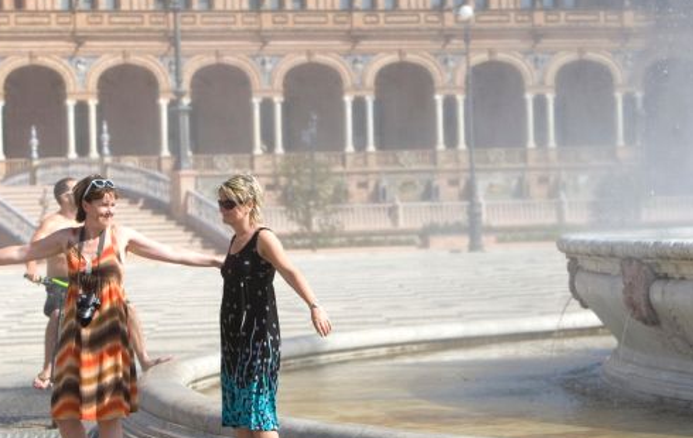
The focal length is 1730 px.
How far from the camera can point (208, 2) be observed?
216 feet

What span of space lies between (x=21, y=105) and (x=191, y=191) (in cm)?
2112

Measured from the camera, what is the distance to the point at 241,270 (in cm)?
717

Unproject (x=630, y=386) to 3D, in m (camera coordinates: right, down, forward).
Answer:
(1.63, 0.96, 9.88)

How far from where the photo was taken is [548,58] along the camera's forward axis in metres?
64.2

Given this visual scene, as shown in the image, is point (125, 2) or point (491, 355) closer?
point (491, 355)

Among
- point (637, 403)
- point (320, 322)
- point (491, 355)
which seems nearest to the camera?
point (320, 322)

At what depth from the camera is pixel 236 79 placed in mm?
64429

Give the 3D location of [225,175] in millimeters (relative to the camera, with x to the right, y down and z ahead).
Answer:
(-4060, -1448, 58092)

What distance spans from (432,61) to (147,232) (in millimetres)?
23094

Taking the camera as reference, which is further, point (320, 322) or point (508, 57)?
point (508, 57)

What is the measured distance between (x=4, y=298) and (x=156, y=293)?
2.21 metres

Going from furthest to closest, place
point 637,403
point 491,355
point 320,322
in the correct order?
1. point 491,355
2. point 637,403
3. point 320,322

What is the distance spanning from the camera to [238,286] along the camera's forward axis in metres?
7.16

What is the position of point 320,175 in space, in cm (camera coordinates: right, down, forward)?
(-75, -124, 4956)

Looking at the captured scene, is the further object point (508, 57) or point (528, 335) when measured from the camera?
point (508, 57)

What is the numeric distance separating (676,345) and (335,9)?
54924 mm

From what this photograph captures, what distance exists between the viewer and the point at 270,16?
202ft

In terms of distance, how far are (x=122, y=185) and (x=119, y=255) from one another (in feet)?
127

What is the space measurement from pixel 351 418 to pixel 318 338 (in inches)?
152

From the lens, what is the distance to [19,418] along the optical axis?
10.9 metres

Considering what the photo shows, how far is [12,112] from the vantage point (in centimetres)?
6260

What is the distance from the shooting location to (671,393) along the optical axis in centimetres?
928
